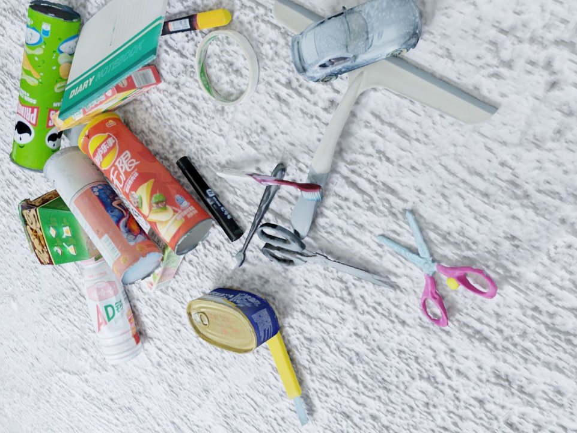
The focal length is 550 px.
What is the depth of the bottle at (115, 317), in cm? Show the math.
Edges: (93, 259), (124, 362)
Physical size parallel to the image plane: about 18.4 cm
Apparent size = sqrt((124 - 93)^2 + (362 - 259)^2) = 108 px
Distance from the camera = focal length * physical size / apparent size = 550 * 18.4 / 108 = 93.7 cm
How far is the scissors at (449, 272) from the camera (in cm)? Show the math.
Edges: (409, 210), (486, 298)
Physical size parallel to the image plane: about 12.1 cm
Apparent size = sqrt((486 - 409)^2 + (298 - 210)^2) = 117 px
Distance from the camera = focal length * physical size / apparent size = 550 * 12.1 / 117 = 56.9 cm
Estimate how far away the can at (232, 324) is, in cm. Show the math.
Edges: (189, 321), (278, 321)
Physical size parallel to the image plane: about 12.2 cm
Apparent size = 278 - 189 = 89 px
Distance from the camera = focal length * physical size / apparent size = 550 * 12.2 / 89 = 75.4 cm
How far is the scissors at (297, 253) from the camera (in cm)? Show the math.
Edges: (262, 223), (392, 288)
Physical size parallel to the image plane: about 16.8 cm
Apparent size = sqrt((392 - 262)^2 + (288 - 223)^2) = 145 px
Distance from the camera = focal length * physical size / apparent size = 550 * 16.8 / 145 = 63.7 cm
